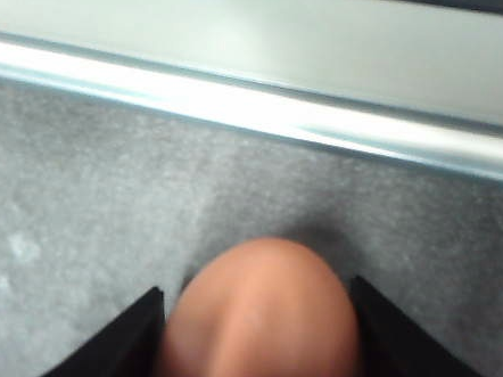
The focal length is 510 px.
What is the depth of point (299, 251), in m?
0.111
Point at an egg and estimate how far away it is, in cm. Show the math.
Position in the image: (257, 370)
Edges: (159, 344), (359, 344)
Span in the image = 359 - 159 = 200 px
Physical span ≈ 3.8 cm
Distance from the camera = focal length * physical span / span in the image = 510 * 3.8 / 200 = 9.7 cm
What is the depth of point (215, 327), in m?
0.097
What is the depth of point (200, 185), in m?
0.143
